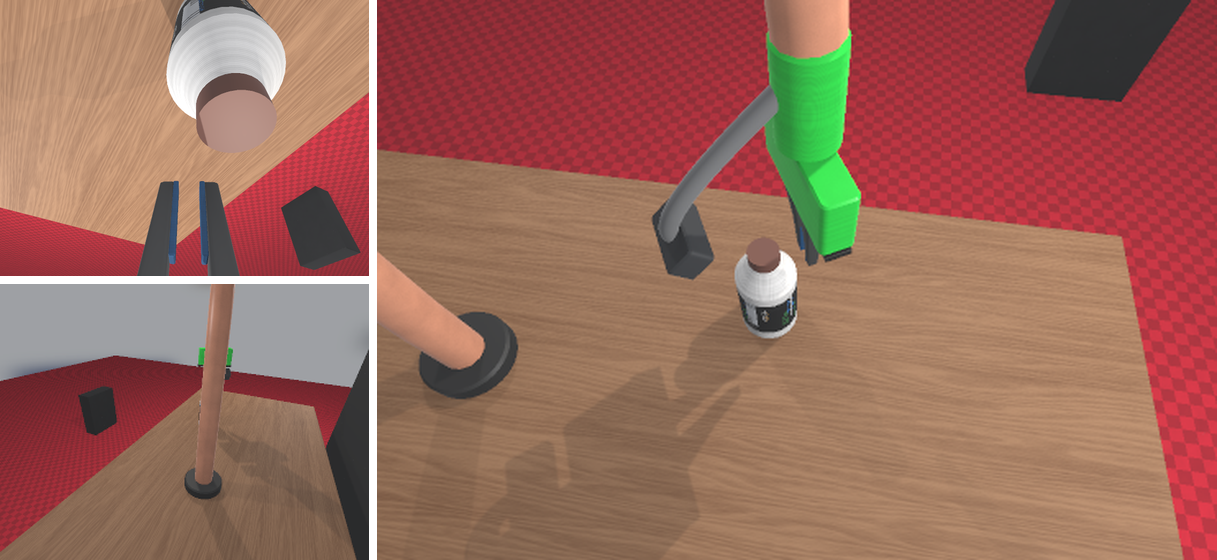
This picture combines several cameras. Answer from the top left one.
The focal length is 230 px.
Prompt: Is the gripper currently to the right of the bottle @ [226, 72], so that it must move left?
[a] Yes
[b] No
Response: b

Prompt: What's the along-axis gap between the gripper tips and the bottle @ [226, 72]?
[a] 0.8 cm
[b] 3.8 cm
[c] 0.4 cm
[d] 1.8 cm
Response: d

